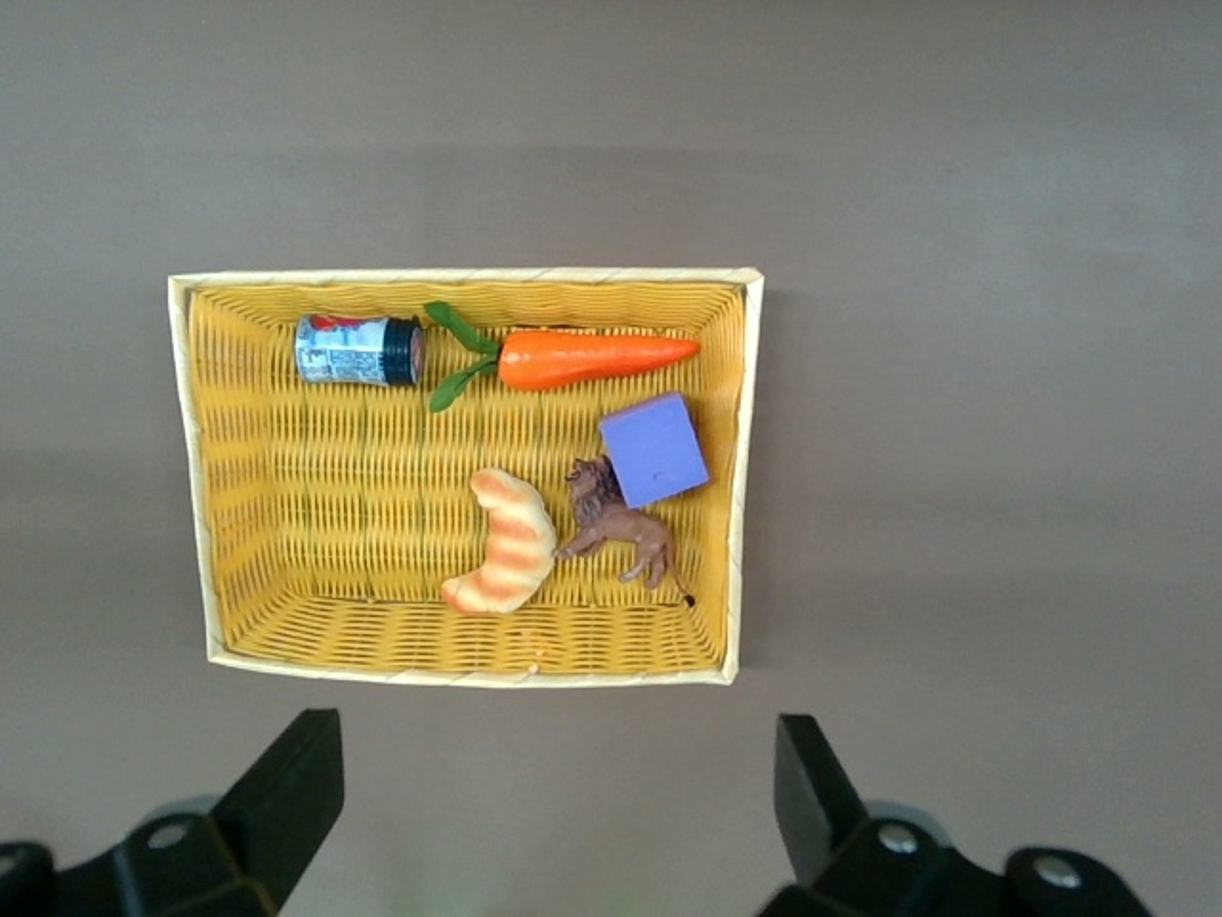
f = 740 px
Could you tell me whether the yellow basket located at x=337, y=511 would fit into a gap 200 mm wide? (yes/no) no
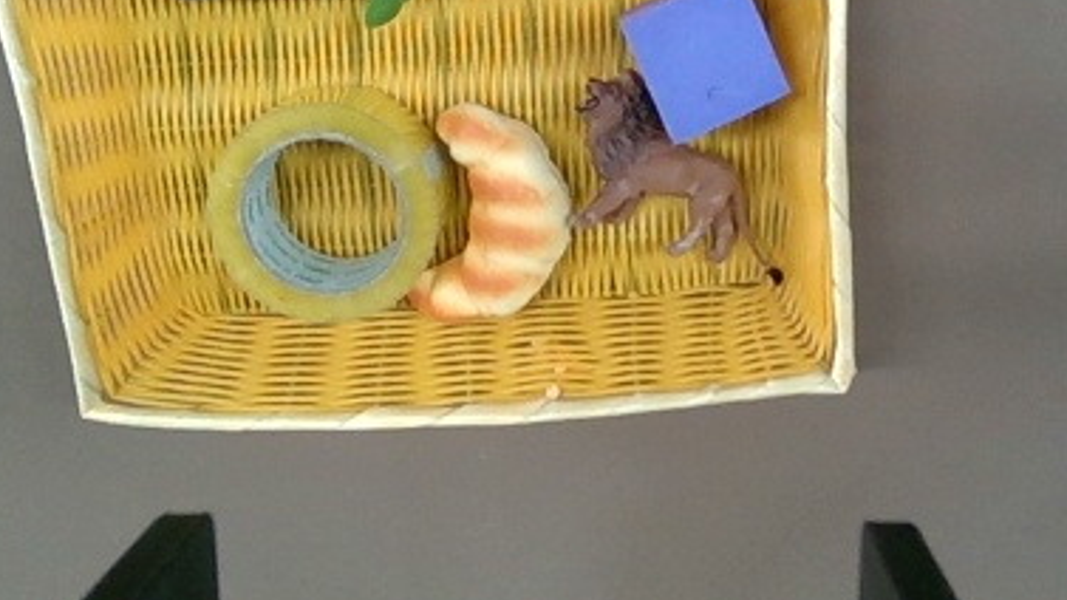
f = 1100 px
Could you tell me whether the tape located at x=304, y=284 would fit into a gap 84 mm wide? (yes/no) no
